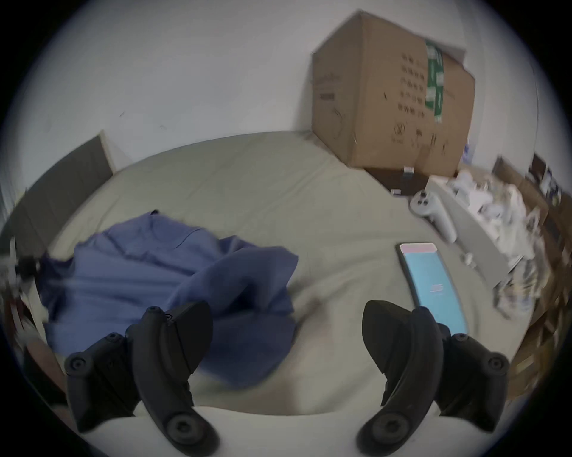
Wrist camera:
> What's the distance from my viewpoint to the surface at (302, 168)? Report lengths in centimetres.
43.8 cm.
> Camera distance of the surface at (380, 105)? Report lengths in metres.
0.326 m.
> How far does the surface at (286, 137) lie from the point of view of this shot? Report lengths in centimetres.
73.4 cm.
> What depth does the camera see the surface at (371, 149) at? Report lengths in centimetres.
41.8 cm.
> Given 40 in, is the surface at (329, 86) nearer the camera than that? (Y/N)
Y.
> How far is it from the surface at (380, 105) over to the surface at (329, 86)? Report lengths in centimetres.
28.7 cm.
